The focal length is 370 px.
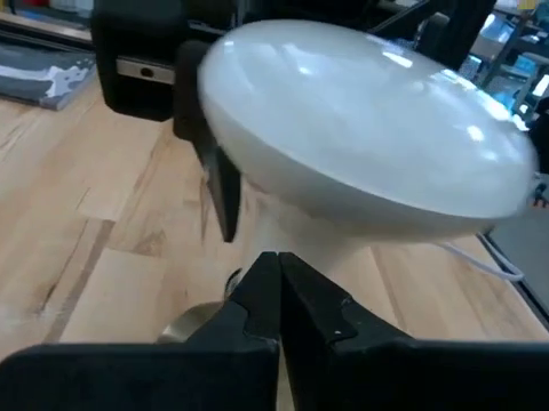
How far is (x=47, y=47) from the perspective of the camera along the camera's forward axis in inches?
20.05

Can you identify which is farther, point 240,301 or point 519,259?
point 519,259

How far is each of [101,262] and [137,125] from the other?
223 mm

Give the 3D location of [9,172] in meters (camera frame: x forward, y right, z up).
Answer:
(0.297, -0.226, 0.028)

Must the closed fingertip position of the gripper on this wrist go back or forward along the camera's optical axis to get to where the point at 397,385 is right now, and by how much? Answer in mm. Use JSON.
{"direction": "back", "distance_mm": 68}

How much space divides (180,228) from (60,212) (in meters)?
0.09

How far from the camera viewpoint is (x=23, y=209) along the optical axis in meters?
0.27

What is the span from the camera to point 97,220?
28.2 centimetres

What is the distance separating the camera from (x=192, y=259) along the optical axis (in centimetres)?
27.7

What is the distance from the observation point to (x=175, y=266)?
26.7 centimetres

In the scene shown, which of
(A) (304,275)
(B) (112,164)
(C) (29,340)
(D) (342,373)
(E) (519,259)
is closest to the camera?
(D) (342,373)

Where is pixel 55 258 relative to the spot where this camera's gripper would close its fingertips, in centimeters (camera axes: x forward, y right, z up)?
(13.2, -15.1, -1.6)

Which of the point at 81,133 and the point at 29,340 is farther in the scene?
the point at 81,133

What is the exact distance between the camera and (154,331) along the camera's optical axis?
0.723 ft

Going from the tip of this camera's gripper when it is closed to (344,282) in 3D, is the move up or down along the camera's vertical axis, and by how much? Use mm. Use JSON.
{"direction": "down", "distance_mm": 42}

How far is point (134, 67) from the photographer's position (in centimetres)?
16.7

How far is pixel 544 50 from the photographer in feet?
11.60

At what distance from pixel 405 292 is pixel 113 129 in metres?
0.34

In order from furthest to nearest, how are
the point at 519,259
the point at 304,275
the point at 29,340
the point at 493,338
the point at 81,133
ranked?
the point at 519,259
the point at 81,133
the point at 493,338
the point at 29,340
the point at 304,275

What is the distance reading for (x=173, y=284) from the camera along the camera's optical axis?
0.828 ft

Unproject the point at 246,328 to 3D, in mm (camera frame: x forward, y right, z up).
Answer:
(63, -5, -21)

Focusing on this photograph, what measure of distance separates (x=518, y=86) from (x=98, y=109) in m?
4.17

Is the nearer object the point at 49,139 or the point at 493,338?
the point at 493,338

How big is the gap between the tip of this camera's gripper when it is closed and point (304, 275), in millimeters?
22

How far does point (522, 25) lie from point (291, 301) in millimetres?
4596

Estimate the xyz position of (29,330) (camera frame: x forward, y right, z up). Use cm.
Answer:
(19.7, -13.9, -7.1)

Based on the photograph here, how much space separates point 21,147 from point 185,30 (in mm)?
259
